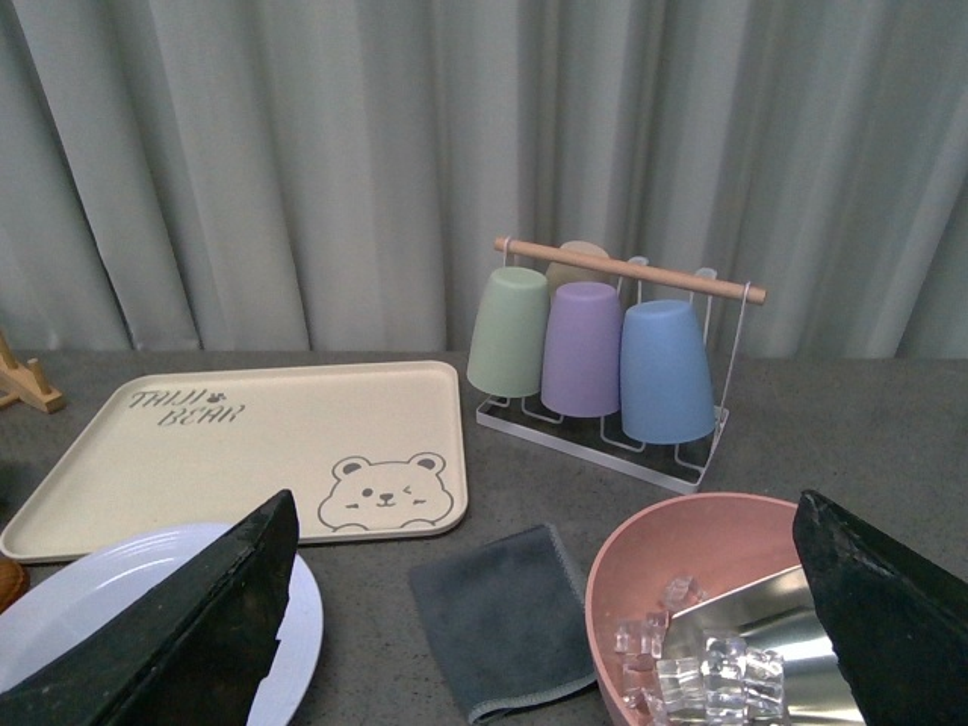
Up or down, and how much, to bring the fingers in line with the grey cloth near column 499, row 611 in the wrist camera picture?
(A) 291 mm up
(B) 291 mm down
(B) 291 mm down

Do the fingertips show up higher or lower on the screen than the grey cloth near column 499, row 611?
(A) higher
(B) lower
(A) higher

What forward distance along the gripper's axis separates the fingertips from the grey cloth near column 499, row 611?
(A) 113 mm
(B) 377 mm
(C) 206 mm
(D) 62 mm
(C) 206 mm

